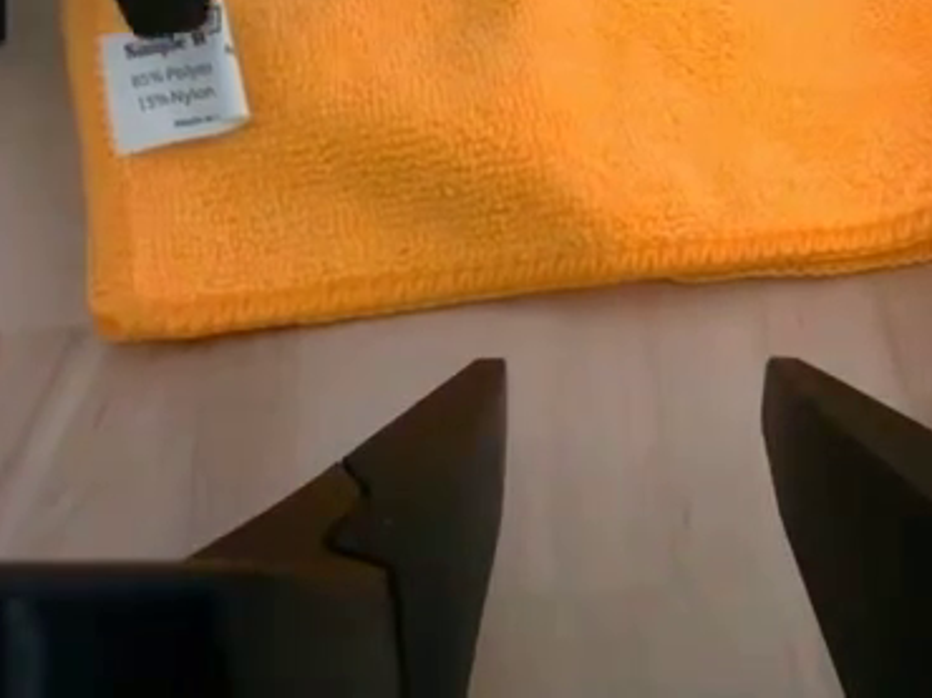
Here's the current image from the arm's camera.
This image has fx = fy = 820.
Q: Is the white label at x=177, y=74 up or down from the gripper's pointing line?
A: It's up in the gripper's frame.
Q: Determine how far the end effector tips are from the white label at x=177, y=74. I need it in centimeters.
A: Distance is 9.8 cm.
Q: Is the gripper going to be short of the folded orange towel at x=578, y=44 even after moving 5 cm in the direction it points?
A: yes
